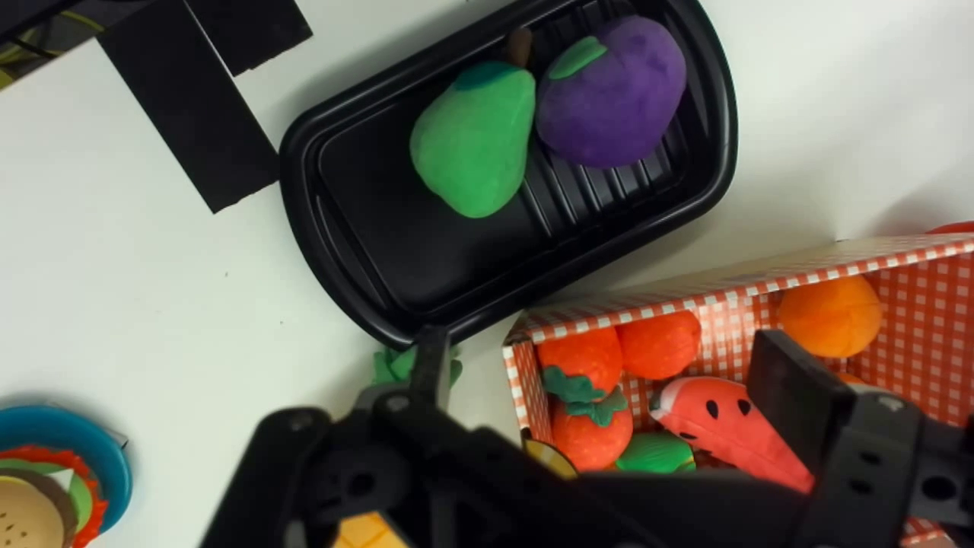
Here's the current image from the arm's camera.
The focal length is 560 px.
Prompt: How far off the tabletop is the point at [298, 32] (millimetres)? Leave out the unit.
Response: 0

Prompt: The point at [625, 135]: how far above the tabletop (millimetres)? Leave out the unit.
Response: 65

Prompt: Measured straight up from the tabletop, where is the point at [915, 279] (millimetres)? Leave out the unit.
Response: 53

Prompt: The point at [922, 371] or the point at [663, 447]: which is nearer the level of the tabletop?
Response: point at [663, 447]

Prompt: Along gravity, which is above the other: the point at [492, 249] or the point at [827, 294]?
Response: point at [827, 294]

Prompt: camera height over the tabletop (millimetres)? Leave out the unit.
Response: 344

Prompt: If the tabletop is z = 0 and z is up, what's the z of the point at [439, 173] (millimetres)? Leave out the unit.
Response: 59

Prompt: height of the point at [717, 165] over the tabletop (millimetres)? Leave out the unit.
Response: 28

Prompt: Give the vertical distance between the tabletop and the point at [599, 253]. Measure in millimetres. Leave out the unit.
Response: 31

